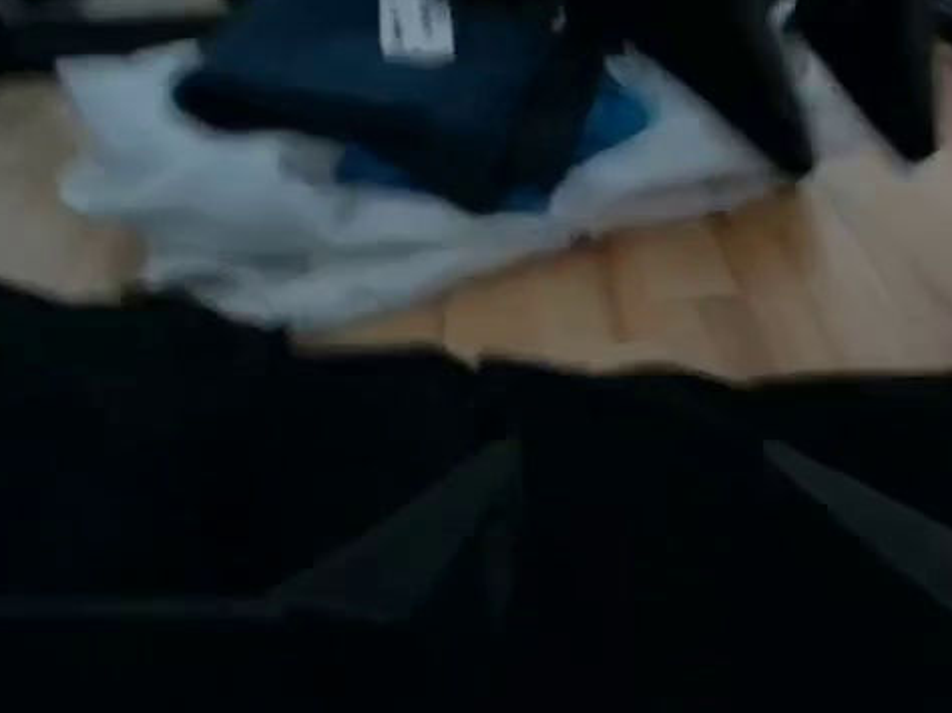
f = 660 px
Q: Assuming grippers parked at each side edge of the image and the closer one picks things up, will the right gripper pick up the black cloth at (256,523)?
A: no
Q: Which half of the photo should I crop off to keep the part of the white cloth at (304,252), left or right?
A: right
